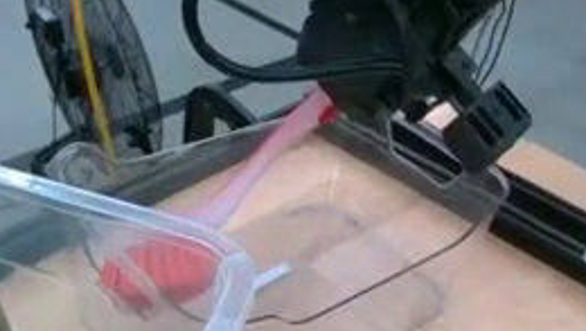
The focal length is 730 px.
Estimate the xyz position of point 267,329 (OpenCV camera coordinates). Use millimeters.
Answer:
(-17, 109, 478)

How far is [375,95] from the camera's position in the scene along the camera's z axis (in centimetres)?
36.7

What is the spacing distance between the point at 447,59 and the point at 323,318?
203 millimetres

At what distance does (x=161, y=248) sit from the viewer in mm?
326

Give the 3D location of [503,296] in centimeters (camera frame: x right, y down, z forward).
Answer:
(16.2, 10.0, 54.2)

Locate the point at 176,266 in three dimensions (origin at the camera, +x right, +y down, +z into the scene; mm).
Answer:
(-51, 46, 328)

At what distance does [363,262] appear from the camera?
55.2 centimetres

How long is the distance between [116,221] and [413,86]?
0.16m

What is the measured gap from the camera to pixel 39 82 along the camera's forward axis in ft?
7.91

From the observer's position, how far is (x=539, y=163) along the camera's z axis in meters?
0.71

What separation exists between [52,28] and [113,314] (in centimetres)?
142.0

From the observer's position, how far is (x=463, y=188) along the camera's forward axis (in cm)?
62.1

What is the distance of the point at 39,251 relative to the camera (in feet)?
1.11

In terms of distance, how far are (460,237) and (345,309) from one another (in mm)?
143

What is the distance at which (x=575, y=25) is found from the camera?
11.374 ft

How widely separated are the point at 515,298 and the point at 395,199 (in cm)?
13.9

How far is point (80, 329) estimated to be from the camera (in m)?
0.46

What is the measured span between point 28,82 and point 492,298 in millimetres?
2126
